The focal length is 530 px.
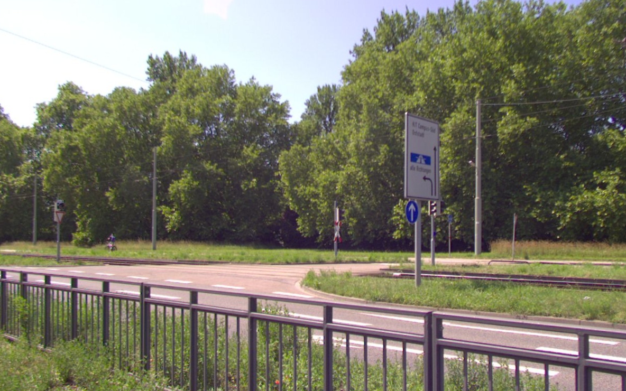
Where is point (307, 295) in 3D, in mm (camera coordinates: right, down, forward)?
(-151, 2790, 14980)

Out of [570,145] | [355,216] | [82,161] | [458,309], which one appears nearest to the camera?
[458,309]

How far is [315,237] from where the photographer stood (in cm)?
6549

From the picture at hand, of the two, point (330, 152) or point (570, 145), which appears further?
point (330, 152)

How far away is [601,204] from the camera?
118 ft

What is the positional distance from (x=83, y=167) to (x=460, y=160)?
160ft

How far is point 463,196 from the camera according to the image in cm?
4117

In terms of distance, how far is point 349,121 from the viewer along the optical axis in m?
61.6

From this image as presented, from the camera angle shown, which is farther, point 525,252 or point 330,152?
point 330,152

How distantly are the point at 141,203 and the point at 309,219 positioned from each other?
880 inches

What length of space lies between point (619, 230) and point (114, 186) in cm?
6685

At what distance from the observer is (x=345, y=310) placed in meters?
11.9

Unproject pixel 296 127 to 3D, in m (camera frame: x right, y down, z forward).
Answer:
(-2.23, -9.06, 73.41)

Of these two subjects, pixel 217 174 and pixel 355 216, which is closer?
pixel 355 216

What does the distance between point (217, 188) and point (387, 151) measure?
25471mm

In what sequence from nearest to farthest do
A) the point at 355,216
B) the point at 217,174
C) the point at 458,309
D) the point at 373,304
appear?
the point at 458,309, the point at 373,304, the point at 355,216, the point at 217,174

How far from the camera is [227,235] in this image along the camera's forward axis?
64.4 m

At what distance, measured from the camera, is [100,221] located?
66.7 meters

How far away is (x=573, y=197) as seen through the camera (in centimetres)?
3697

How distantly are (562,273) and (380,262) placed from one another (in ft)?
43.1

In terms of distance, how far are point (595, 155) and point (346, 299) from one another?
36.9 meters

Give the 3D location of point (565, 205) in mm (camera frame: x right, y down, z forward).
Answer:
(18107, 673, 37385)

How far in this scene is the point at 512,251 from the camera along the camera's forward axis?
112 feet
